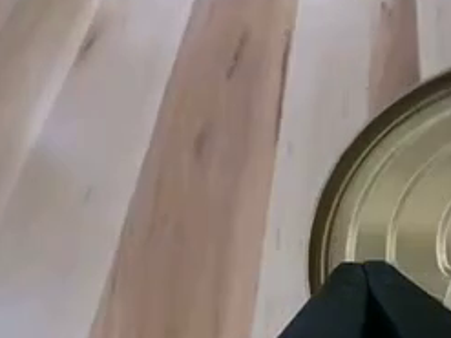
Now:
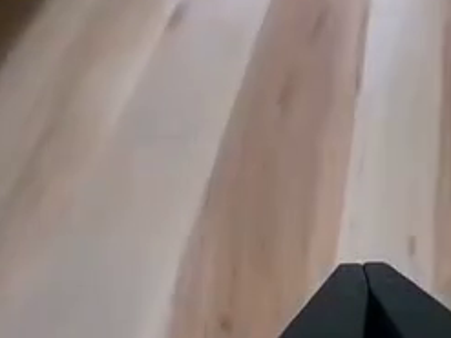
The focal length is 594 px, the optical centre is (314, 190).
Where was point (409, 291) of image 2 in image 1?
on the gripper
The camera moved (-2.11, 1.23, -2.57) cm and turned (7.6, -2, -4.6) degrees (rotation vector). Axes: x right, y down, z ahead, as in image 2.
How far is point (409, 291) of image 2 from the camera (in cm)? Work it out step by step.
Match in image 1: it moves with the camera, so can't triangulate
Estimated depth ≈ 9.1 cm
